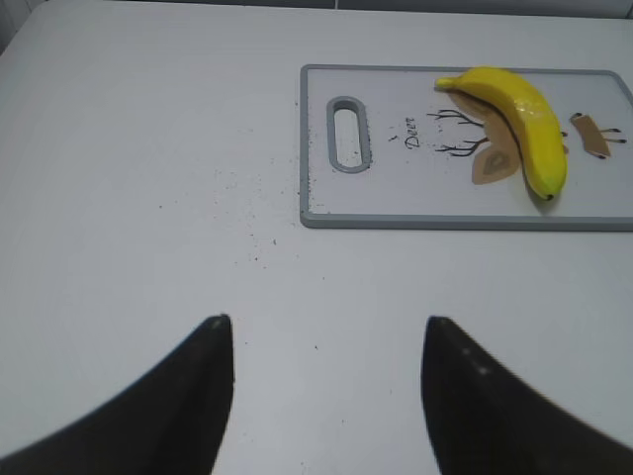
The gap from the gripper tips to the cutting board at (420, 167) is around 35.6 cm.
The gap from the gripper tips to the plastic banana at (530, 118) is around 40.5 cm.
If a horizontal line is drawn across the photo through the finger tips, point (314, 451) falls below it.
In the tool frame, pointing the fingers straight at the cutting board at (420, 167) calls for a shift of 9.0 cm to the right and 3.7 cm down.
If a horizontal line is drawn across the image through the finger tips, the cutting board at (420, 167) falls above it.
